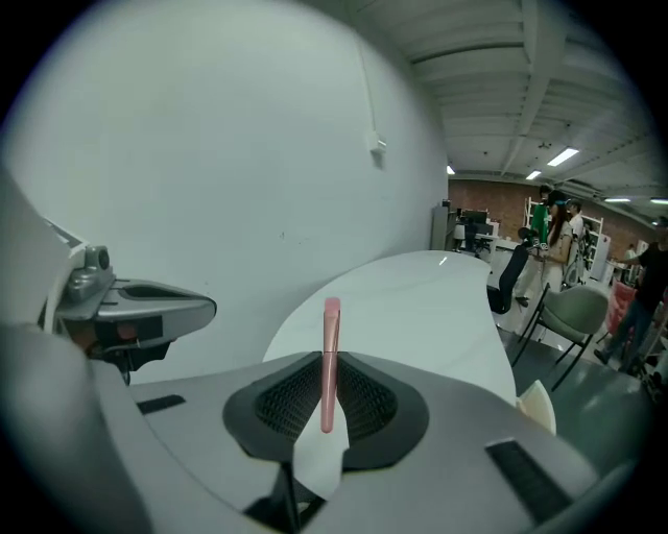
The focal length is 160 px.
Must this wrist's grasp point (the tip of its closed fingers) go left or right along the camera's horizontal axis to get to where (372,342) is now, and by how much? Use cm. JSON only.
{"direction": "right", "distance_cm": 9.9}

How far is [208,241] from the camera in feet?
1.093

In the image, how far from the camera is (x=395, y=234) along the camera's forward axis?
3.039ft

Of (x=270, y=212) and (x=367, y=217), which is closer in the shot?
(x=270, y=212)

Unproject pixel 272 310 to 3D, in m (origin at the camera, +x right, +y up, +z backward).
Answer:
(-0.191, -0.120, -0.499)

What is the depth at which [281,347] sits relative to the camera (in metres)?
0.339

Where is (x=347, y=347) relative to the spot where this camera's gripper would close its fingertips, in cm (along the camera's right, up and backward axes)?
(4.2, -10.9, -22.1)

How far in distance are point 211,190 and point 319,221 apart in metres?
0.348

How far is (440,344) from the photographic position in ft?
0.957

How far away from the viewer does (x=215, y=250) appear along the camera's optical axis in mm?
350

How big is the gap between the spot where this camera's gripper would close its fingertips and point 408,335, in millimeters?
309

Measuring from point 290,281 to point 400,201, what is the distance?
82.9 centimetres

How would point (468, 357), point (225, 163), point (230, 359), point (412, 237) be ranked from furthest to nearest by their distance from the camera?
point (412, 237) > point (230, 359) > point (225, 163) > point (468, 357)

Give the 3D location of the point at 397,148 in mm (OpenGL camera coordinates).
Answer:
(393, 746, -754)

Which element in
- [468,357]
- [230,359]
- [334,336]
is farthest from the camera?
[230,359]

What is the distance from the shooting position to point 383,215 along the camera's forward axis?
2.626ft

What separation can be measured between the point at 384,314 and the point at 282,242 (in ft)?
1.205

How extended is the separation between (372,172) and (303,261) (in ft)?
1.771

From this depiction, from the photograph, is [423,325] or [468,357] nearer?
[468,357]

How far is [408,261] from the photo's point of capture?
30.64 inches

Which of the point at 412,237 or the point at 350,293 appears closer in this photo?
the point at 350,293

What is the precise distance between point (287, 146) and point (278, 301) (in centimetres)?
49.2

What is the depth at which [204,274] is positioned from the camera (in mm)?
343

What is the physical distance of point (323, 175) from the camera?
1.648 ft

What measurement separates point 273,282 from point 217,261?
17.8cm

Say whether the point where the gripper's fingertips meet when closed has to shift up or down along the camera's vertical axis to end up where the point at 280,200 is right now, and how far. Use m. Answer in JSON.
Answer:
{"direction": "up", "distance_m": 0.270}

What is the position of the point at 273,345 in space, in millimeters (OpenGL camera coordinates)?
(-135, -170, -346)
